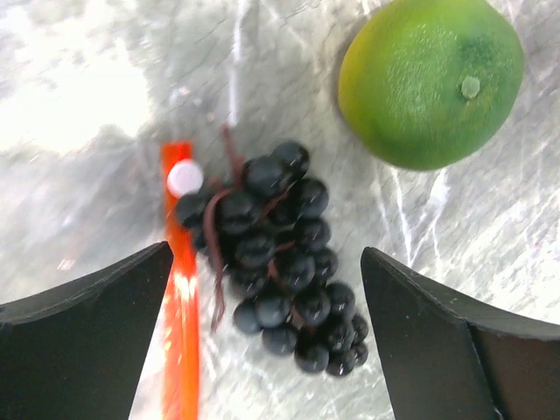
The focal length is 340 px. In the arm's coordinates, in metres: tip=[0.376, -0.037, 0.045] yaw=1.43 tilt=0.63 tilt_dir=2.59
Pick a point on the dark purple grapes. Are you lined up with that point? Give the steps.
Dark purple grapes: pixel (289, 290)
Spot straight below the gripper: (265, 252)
Offset right in the image ≈ 0.013 m
Offset up in the image ≈ -0.022 m
Image right, in the arm's axes = (cos(yaw), sin(yaw)) = (cos(1.43), sin(1.43)) = (0.140, 0.990)
Image up, in the arm's axes = (-sin(yaw), cos(yaw)) = (-0.990, 0.140)
Move = offset right * image right + offset up * image up = 0.013 * (0.140, 0.990) + (-0.022) * (-0.990, 0.140) = (0.024, 0.010) m
Goal = tip + move = (0.376, -0.037) + (0.024, 0.010) = (0.400, -0.027) m
Length of the move = sqrt(0.024^2 + 0.010^2) = 0.026 m
Lined up (within 0.02 m)? 0.026 >= 0.02, so no
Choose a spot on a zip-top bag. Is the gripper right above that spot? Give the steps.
Zip-top bag: pixel (178, 332)
Spot straight below the gripper: (265, 252)
Offset right in the image ≈ -0.040 m
Offset up in the image ≈ -0.057 m
Image right, in the arm's axes = (cos(yaw), sin(yaw)) = (cos(1.43), sin(1.43)) = (0.140, 0.990)
Image up, in the arm's axes = (-sin(yaw), cos(yaw)) = (-0.990, 0.140)
Move = offset right * image right + offset up * image up = -0.040 * (0.140, 0.990) + (-0.057) * (-0.990, 0.140) = (0.051, -0.048) m
Goal = tip + move = (0.376, -0.037) + (0.051, -0.048) = (0.427, -0.085) m
Length of the move = sqrt(0.051^2 + (-0.048)^2) = 0.070 m
Lined up (within 0.02 m)? 0.070 >= 0.02, so no
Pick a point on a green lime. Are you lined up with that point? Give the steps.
Green lime: pixel (429, 80)
Spot straight below the gripper: (265, 252)
Offset right in the image ≈ 0.058 m
Offset up in the image ≈ 0.071 m
Image right, in the arm's axes = (cos(yaw), sin(yaw)) = (cos(1.43), sin(1.43)) = (0.140, 0.990)
Image up, in the arm's axes = (-sin(yaw), cos(yaw)) = (-0.990, 0.140)
Move = offset right * image right + offset up * image up = 0.058 * (0.140, 0.990) + 0.071 * (-0.990, 0.140) = (-0.062, 0.067) m
Goal = tip + move = (0.376, -0.037) + (-0.062, 0.067) = (0.314, 0.030) m
Length of the move = sqrt((-0.062)^2 + 0.067^2) = 0.091 m
Lined up (within 0.02 m)? 0.091 >= 0.02, so no
